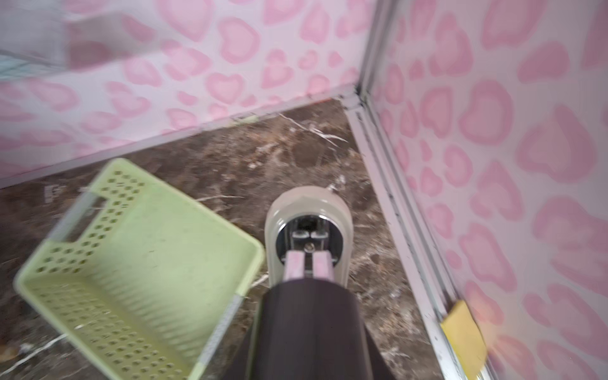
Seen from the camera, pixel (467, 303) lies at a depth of 0.364 metres.
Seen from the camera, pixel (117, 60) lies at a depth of 0.330 metres.
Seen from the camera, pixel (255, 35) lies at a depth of 0.349 metres.
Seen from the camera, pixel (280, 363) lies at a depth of 0.054 metres.
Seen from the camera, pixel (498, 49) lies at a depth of 0.224 metres.
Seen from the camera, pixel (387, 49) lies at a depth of 0.396 metres.
